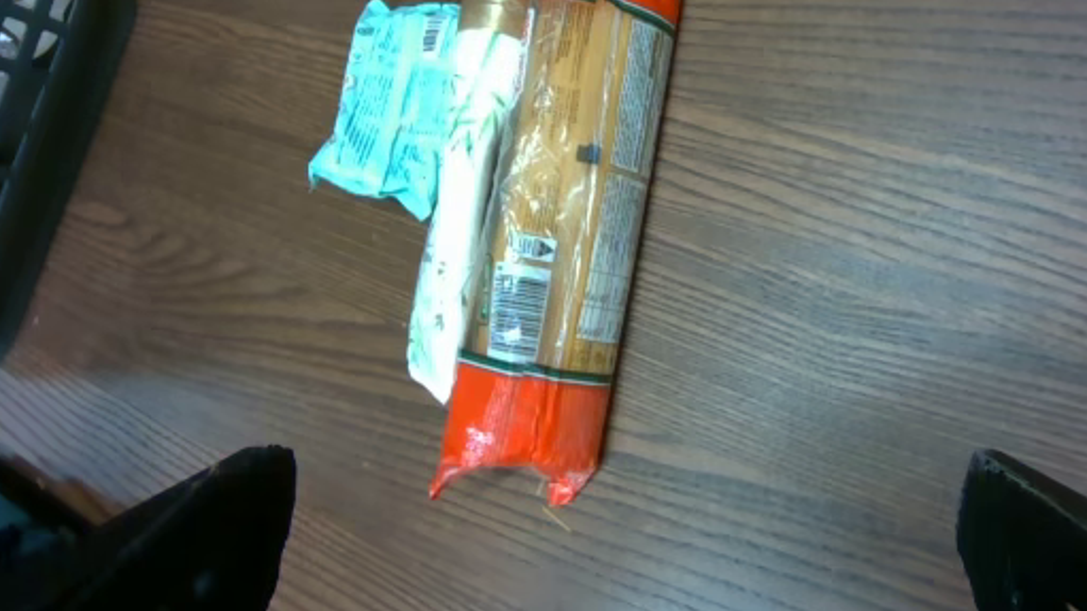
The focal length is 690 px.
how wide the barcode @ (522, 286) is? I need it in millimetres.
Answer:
24 mm
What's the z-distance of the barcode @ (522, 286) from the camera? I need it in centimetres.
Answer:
31.9 cm
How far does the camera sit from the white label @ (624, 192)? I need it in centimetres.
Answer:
34.2 cm
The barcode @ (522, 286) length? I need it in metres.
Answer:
0.043 m
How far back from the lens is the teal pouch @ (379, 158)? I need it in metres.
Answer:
0.391 m
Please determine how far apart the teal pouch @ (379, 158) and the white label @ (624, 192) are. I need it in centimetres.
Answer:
14.9 cm
